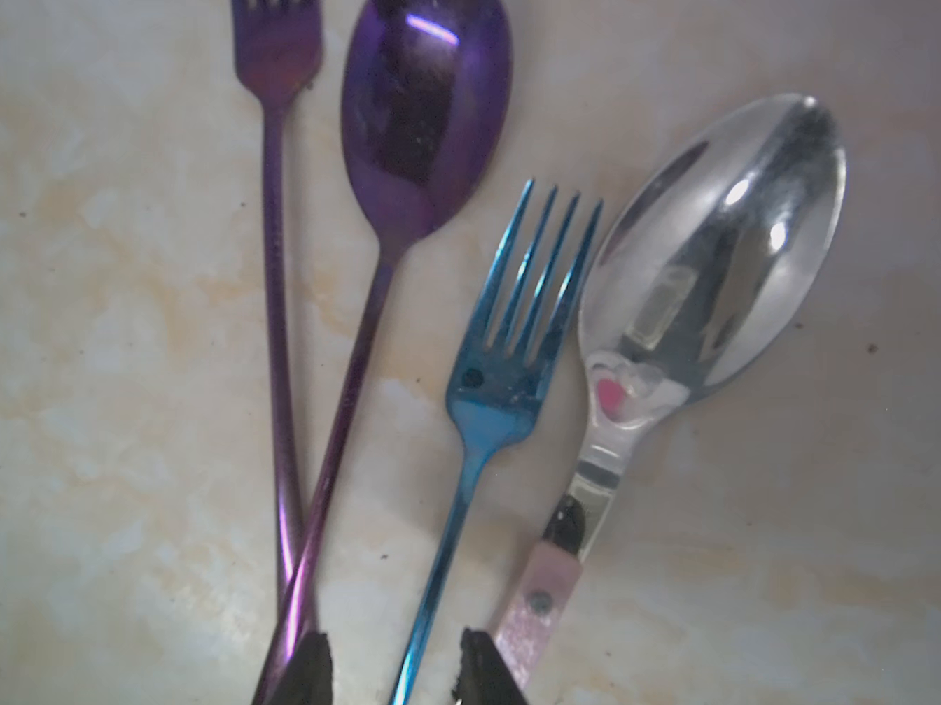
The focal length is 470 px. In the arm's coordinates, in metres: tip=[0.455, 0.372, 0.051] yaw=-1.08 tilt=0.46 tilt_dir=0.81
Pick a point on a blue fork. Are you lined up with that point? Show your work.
Blue fork: pixel (501, 374)
Spot straight below the gripper: (439, 570)
Error right in the image ≈ 0.015 m
Error up in the image ≈ 0.047 m
Image right, in the arm's axes = (cos(yaw), sin(yaw)) = (cos(-1.08), sin(-1.08)) = (0.471, -0.882)
Image up, in the arm's axes = (-sin(yaw), cos(yaw)) = (0.882, 0.471)
Move = error right · image right + error up · image up = 0.015 · (0.471, -0.882) + 0.047 · (0.882, 0.471) = (0.049, 0.009) m
New position = tip + move = (0.455, 0.372) + (0.049, 0.009) = (0.504, 0.381) m
Distance to move = √(0.049² + 0.009²) = 0.050 m
Lined up (within 0.02 m)? 0.050 ≥ 0.02, so no
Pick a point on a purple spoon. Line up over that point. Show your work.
Purple spoon: pixel (431, 45)
Spot straight below the gripper: (439, 570)
Error right in the image ≈ -0.001 m
Error up in the image ≈ 0.116 m
Image right, in the arm's axes = (cos(yaw), sin(yaw)) = (cos(-1.08), sin(-1.08)) = (0.471, -0.882)
Image up, in the arm's axes = (-sin(yaw), cos(yaw)) = (0.882, 0.471)
Move = error right · image right + error up · image up = -0.001 · (0.471, -0.882) + 0.116 · (0.882, 0.471) = (0.102, 0.056) m
New position = tip + move = (0.455, 0.372) + (0.102, 0.056) = (0.557, 0.428) m
Distance to move = √(0.102² + 0.056²) = 0.116 m
Lined up before the move (within 0.02 m)? 0.116 ≥ 0.02, so no
